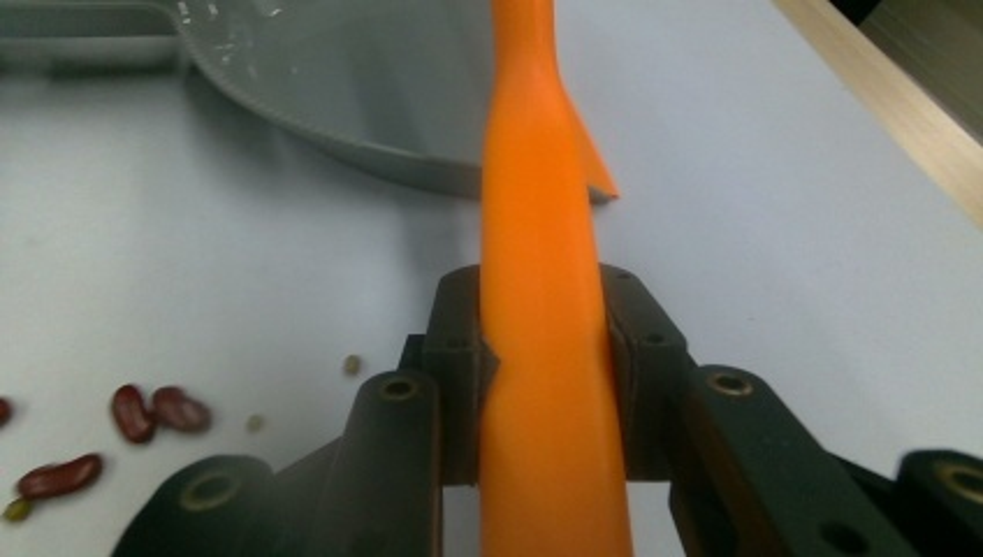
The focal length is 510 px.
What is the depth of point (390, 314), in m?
0.156
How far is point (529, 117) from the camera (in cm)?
9.2
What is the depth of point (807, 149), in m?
0.237
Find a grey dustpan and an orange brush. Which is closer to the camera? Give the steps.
Grey dustpan: pixel (351, 96), depth ≈ 20.5 cm
Orange brush: pixel (545, 233), depth ≈ 8.5 cm
Comparison: 8.5 < 20.5
Closer to the camera: orange brush
